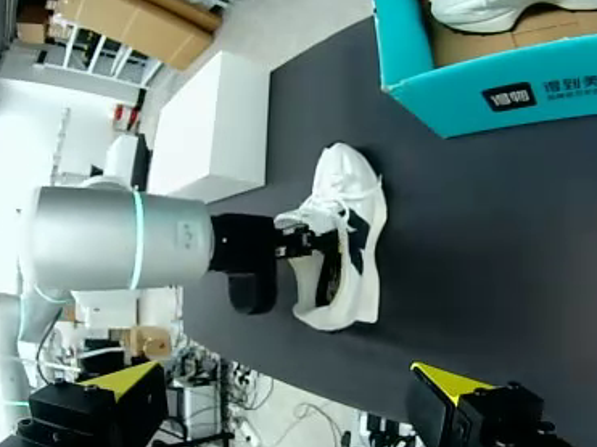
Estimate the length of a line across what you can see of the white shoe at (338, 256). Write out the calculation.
Physical span ≈ 25.2 cm
Edge pixels: (320, 160), (352, 322)
Span in pixels = sqrt((352 - 320)^2 + (322 - 160)^2) = 165 px
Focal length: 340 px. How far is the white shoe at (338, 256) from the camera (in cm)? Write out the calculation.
Depth = focal length * physical span / span in pixels = 340 * 25.2 / 165 = 51.9 cm
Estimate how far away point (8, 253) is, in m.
3.293
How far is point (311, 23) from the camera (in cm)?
185.5
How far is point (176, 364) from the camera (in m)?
2.344
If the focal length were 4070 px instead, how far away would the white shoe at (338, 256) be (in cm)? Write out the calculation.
Depth = focal length * physical span / span in pixels = 4070 * 25.2 / 165 = 621.6 cm
